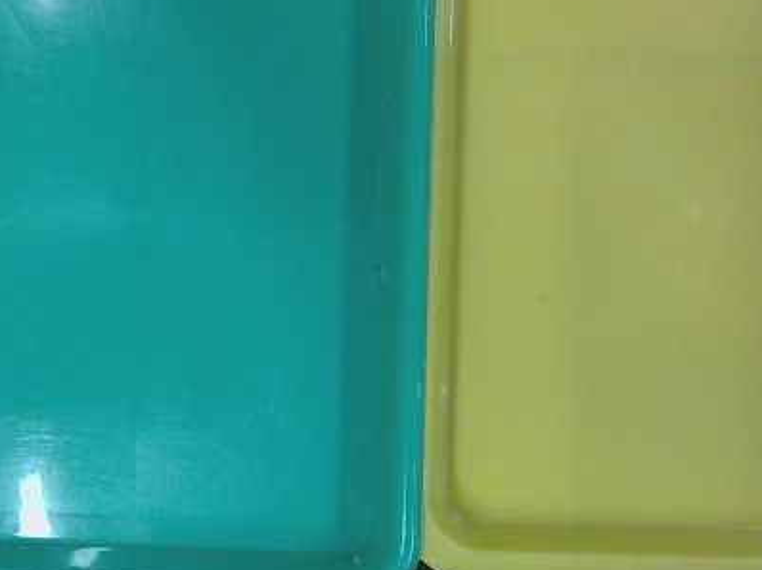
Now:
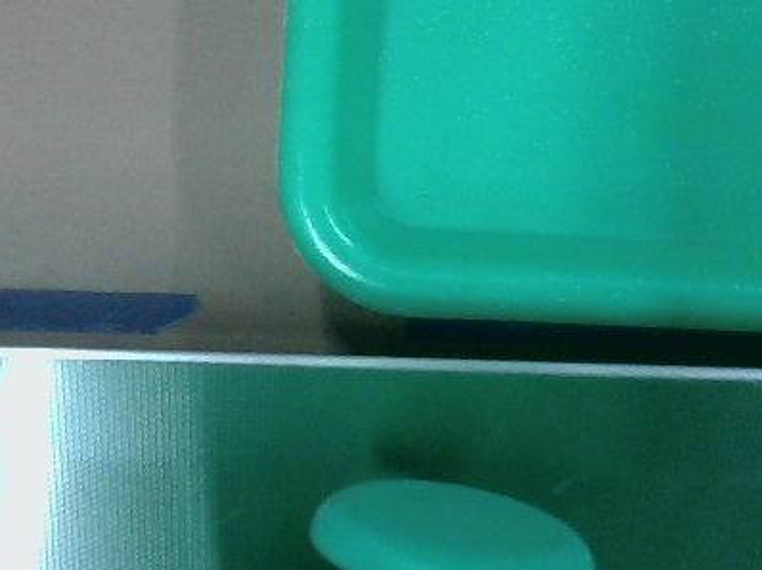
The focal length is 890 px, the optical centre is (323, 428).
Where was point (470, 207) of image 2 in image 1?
out of view
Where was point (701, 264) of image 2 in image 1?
[53, 559]
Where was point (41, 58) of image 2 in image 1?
out of view
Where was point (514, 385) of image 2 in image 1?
out of view
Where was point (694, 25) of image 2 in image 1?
[63, 431]
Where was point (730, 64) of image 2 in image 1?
[83, 449]
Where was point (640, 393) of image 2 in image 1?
out of view
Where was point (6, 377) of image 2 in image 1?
out of view
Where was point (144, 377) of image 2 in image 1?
out of view
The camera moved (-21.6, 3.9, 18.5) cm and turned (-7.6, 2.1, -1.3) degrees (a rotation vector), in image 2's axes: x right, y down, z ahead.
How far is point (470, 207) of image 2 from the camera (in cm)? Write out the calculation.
In image 1: out of view, so can't triangulate
Depth ≈ 21.0 cm
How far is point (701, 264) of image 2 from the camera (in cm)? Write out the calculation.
In image 1: (53, 559)
Lens distortion: small
Corrected for the turn = (53, 559) rotated by (7.6, -2.1, 1.3) degrees = (18, 434)
Parallax in x = 18 - 701 = -683 px
Pixels from centre = 18 - 323 = -305 px
Depth = (focal length · move right - pixels from centre · move ahead) / parallax = (890 · (-21.6) - (-305) · 18.5) / (-683) = (-19224 - (-5642.5)) / (-683) = -13581.5 / (-683) = 19.9 cm
